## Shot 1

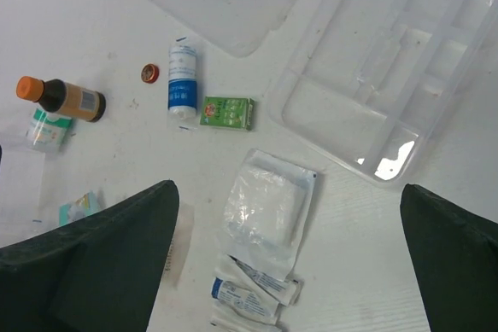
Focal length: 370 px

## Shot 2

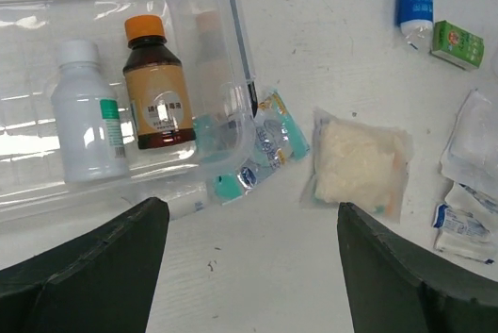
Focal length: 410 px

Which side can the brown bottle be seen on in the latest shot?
left
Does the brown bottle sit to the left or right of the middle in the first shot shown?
left
